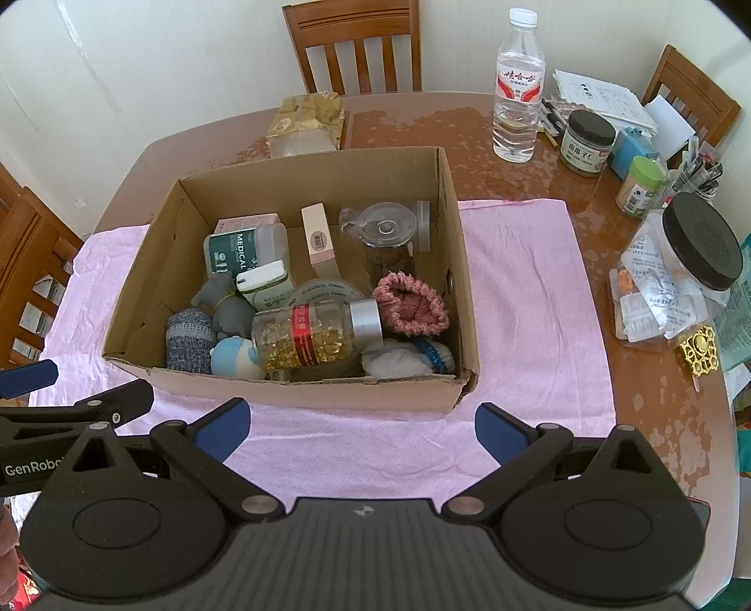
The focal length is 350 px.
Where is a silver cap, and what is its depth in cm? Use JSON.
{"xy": [364, 310], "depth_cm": 23.7}
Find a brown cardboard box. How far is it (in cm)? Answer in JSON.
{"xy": [168, 272], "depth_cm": 31.8}
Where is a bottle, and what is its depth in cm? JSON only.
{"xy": [520, 64], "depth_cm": 28.2}
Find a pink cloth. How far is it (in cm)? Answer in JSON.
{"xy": [543, 365], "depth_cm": 28.7}
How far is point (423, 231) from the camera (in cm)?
31.0
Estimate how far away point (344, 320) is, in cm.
23.5
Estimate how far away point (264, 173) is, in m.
0.32
